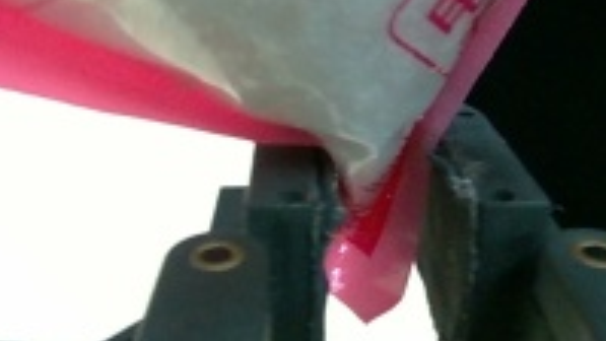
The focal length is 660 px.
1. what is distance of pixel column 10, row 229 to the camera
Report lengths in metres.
Close to 0.238 m.
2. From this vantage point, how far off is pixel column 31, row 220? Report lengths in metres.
Somewhere near 0.246 m.
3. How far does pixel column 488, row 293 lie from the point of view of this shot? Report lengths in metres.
I'd say 0.078 m.
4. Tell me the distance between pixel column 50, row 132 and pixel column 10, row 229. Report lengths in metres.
Straight line: 0.079 m.
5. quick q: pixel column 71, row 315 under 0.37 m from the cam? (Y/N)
Y
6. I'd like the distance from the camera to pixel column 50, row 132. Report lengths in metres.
Close to 0.305 m.
